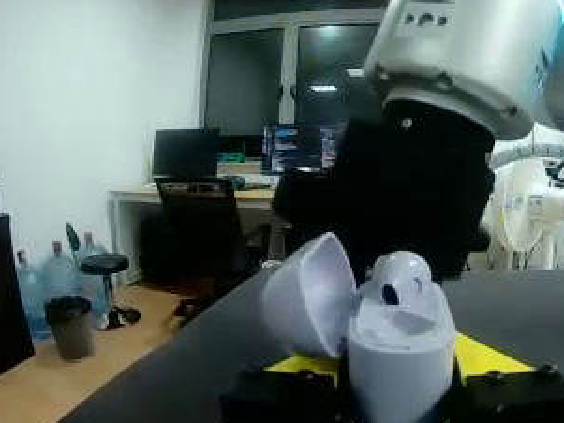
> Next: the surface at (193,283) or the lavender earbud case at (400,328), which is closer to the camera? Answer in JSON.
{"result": "lavender earbud case at (400,328)"}
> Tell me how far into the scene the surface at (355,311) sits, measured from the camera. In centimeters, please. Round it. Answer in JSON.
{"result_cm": 10}
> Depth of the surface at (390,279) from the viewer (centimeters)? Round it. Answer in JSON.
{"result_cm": 10}
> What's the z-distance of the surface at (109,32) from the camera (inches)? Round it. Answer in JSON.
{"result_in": 99}
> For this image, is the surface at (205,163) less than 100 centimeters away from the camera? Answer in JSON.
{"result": false}
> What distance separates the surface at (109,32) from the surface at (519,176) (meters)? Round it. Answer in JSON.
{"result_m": 2.79}
